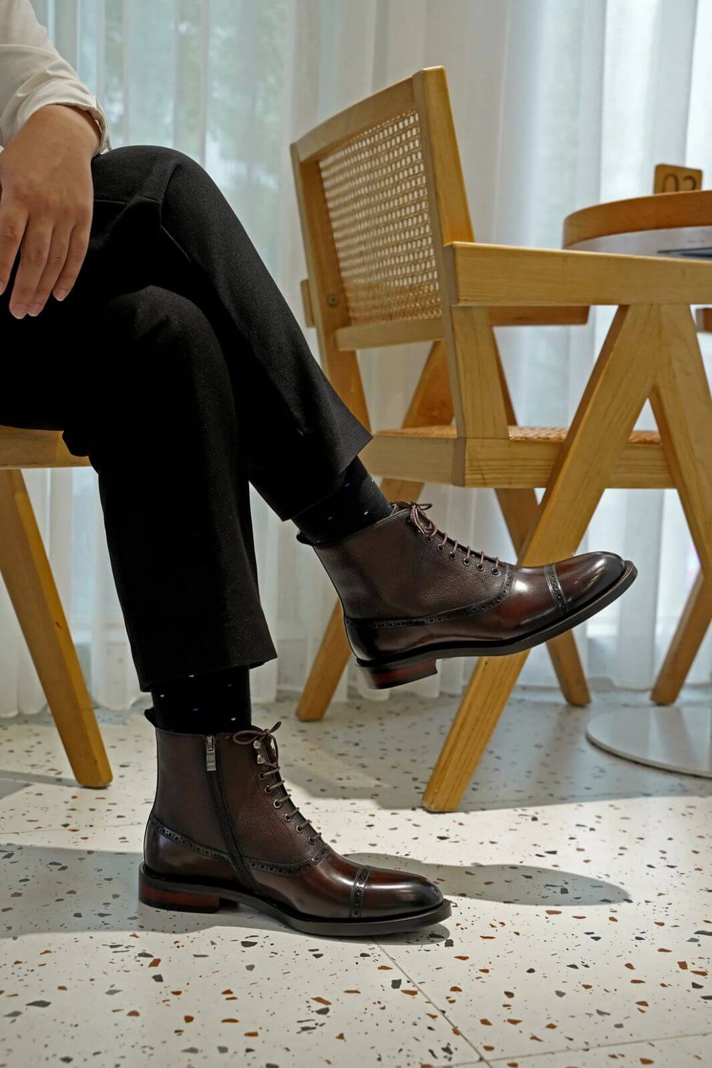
* **farther from viewpoint the chair leg at x=560, y=524 vs the leather sole at x=293, y=920:** The chair leg.
* **the leather sole at x=293, y=920 ↔ the brown leather boot at x=452, y=597 distance:** 0.34 metres.
* **direct distance the black polka dot sock at x=203, y=703–the shirt cuff at x=71, y=101:** 0.58 metres.
* **the black polka dot sock at x=203, y=703 depth:** 1.50 metres.
